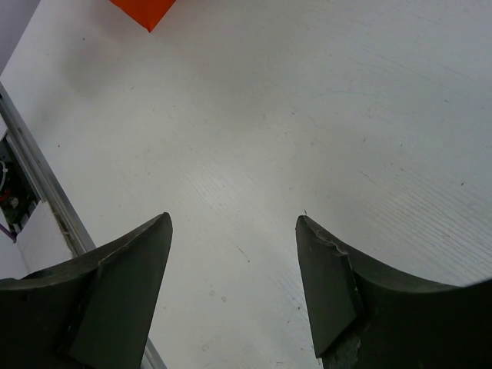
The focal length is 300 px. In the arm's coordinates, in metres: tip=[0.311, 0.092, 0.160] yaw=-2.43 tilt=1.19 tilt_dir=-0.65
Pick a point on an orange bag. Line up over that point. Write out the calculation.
Orange bag: pixel (147, 11)
Spot straight below the gripper: (314, 242)
Offset right in the picture ≈ -0.215 m
Offset up in the picture ≈ 0.331 m
Picture right, in the arm's axes = (cos(yaw), sin(yaw)) = (cos(-2.43), sin(-2.43)) = (-0.757, -0.653)
Picture up, in the arm's axes = (-sin(yaw), cos(yaw)) = (0.653, -0.757)
Move = offset right × picture right + offset up × picture up = -0.215 × (-0.757, -0.653) + 0.331 × (0.653, -0.757) = (0.379, -0.110) m
New position = tip + move = (0.311, 0.092) + (0.379, -0.110) = (0.690, -0.018) m
Distance to move = √(0.379² + (-0.110)²) = 0.395 m
Lined up before moving (within 0.02 m)? 0.395 ≥ 0.02, so no
